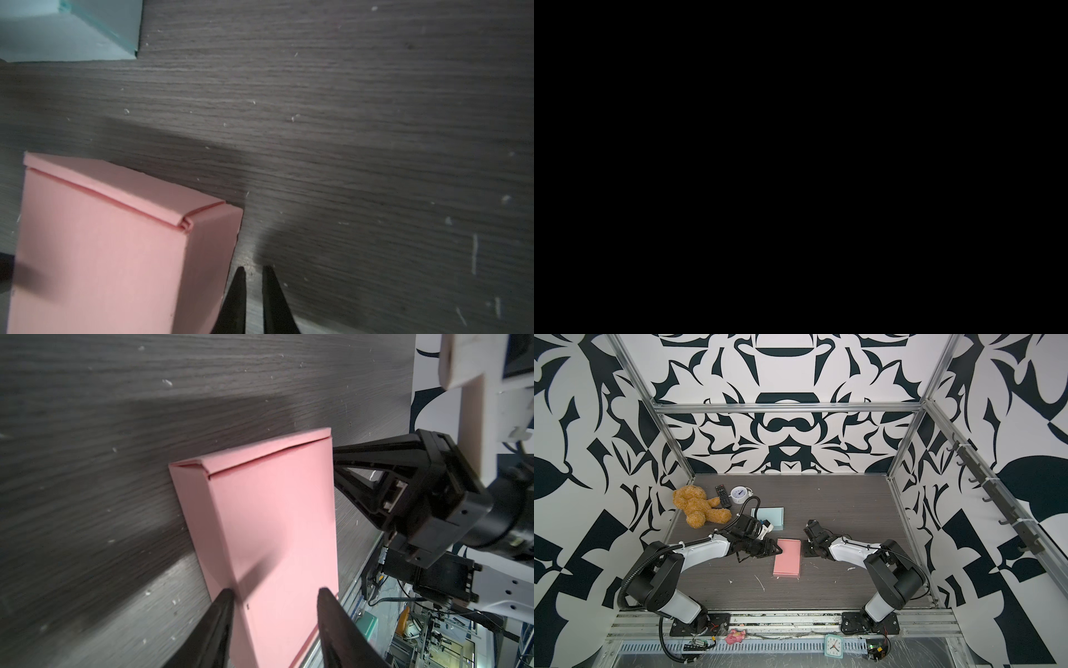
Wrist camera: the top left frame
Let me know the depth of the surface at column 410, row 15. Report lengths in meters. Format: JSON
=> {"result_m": 0.085}
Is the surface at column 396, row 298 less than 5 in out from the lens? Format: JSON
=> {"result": true}
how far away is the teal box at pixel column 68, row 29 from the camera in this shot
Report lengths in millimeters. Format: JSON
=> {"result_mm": 104}
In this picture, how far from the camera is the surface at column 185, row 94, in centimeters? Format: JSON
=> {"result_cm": 11.9}
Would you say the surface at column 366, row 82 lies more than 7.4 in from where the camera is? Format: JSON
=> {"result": false}
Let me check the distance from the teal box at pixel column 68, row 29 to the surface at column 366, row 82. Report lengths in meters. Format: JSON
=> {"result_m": 0.162}
